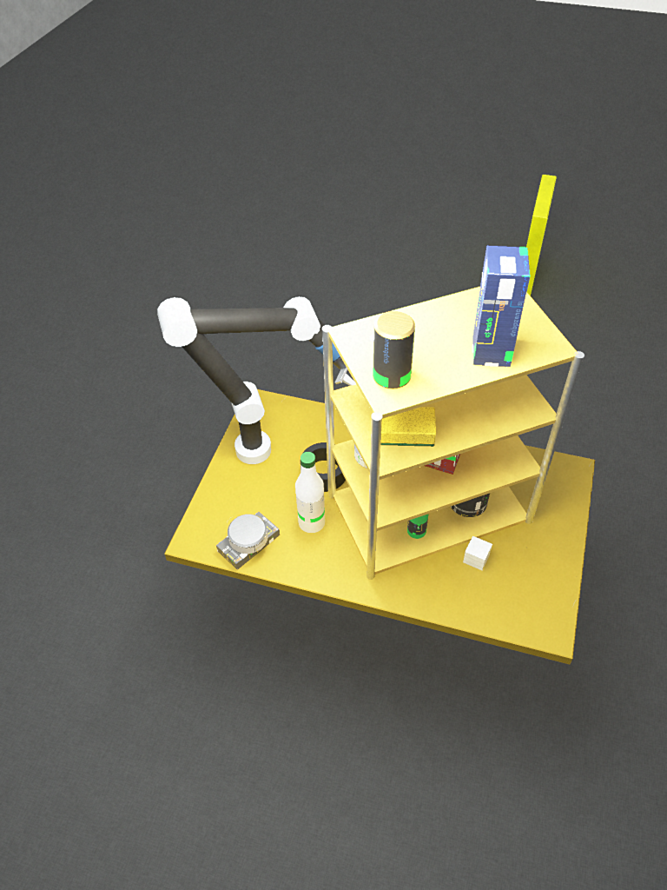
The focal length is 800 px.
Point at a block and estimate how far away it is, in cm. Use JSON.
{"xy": [477, 553], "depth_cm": 169.2}
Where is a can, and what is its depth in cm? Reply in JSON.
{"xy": [392, 349], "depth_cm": 127.9}
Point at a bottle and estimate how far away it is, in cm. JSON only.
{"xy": [310, 495], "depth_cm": 167.6}
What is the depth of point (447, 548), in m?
1.750
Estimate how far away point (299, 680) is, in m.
2.246
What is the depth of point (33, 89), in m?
4.464
